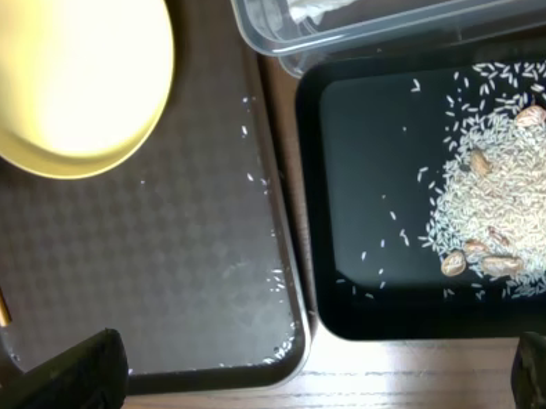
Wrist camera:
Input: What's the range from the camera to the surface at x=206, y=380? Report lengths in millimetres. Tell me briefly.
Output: Depth: 382 mm.
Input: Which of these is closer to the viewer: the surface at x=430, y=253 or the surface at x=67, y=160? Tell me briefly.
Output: Looks like the surface at x=430, y=253.
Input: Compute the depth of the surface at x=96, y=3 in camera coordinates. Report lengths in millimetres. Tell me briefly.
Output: Its depth is about 338 mm.
